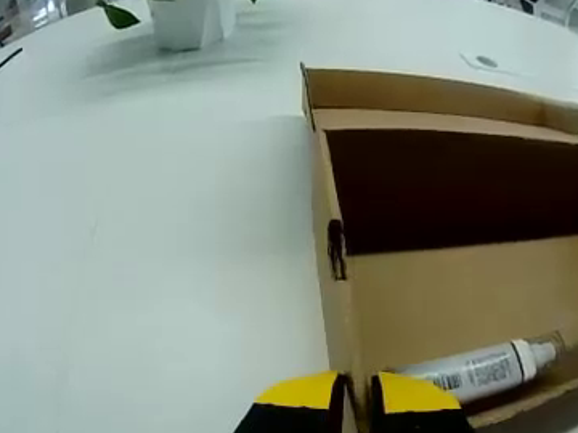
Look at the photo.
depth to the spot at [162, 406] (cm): 17.5
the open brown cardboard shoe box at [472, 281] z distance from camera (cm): 21.3
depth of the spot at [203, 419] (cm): 17.1
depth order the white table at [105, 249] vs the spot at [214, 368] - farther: white table at [105, 249]
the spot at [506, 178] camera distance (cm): 20.5
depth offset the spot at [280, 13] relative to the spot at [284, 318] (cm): 36.0
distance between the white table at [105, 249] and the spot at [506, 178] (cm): 31.5
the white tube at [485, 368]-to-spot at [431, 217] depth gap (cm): 7.9
